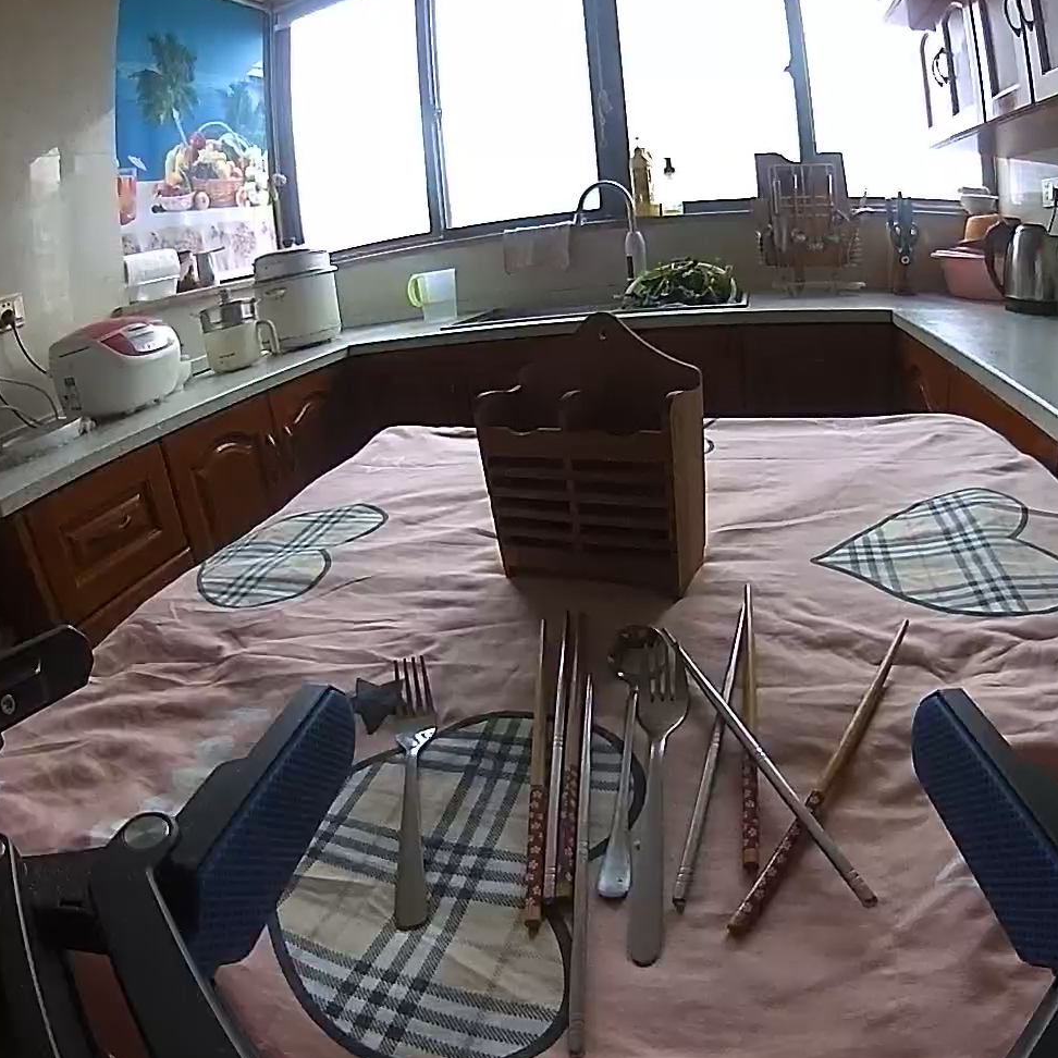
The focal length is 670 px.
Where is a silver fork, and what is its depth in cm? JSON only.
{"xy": [418, 718], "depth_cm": 34.8}
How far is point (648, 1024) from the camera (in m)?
0.18
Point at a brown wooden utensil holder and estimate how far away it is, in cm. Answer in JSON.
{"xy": [593, 453], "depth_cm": 44.1}
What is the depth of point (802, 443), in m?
0.73
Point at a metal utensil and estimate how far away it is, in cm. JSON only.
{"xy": [642, 650], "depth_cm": 37.7}
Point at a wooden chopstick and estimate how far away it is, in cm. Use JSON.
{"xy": [539, 703], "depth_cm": 35.2}
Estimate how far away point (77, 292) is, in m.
1.28
